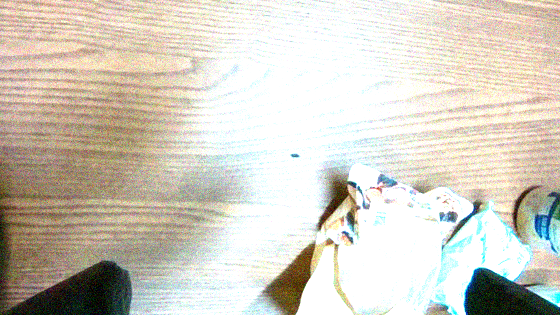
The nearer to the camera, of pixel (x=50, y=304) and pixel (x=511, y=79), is pixel (x=50, y=304).
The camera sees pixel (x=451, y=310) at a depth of 32.6 cm.
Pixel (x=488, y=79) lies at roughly 35.6 cm from the camera.
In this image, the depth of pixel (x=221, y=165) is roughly 31.4 cm.
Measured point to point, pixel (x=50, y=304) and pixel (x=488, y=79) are 40.3 cm apart.
